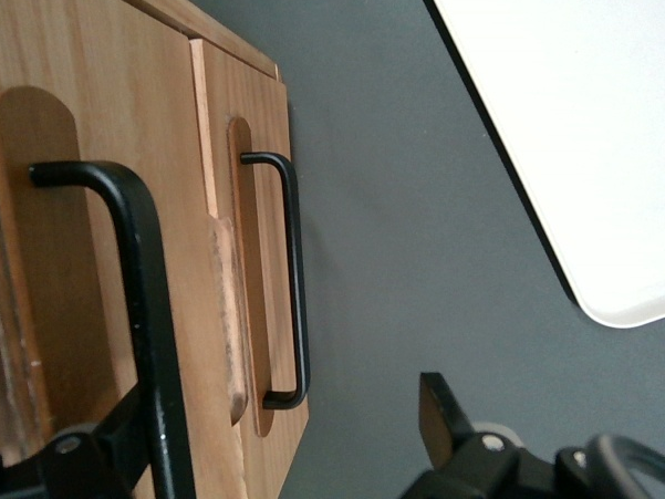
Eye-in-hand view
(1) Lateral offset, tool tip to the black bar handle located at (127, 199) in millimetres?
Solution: left 41 millimeters
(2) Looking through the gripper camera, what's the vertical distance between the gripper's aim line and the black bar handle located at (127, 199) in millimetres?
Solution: up 67 millimeters
